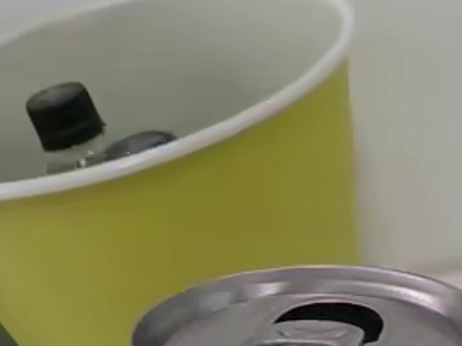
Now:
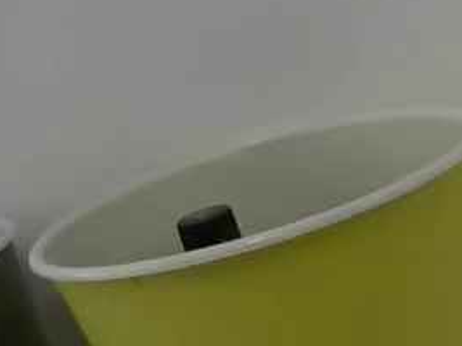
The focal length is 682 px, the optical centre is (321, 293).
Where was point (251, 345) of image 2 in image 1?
[122, 263]
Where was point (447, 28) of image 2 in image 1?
out of view
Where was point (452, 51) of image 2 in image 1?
out of view
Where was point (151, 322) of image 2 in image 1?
[12, 242]
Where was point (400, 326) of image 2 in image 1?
[271, 236]
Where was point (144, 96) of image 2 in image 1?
out of view
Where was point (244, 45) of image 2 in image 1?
out of view
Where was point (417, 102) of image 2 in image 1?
out of view
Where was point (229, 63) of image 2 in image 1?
out of view
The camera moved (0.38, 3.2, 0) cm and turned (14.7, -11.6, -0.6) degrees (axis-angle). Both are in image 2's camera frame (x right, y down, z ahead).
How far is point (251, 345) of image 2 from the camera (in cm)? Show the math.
Same point in image 1: (122, 263)
Lens distortion: small
Corrected for the turn = (122, 263) rotated by (-14.7, 11.6, 0.6) degrees = (263, 437)
Parallax in y = 437 - 345 = 92 px
Pixels from centre = 437 - 293 = 144 px
Depth = (focal length * move down - pixels from centre * move ahead) / parallax = (682 * 3.2 - 144 * 0) / 92 = (2182.4 - 0) / 92 = 2182.4 / 92 = 23.7 cm
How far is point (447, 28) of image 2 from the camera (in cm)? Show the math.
Same point in image 1: out of view, so can't triangulate
Depth by eye ~ 35.8 cm
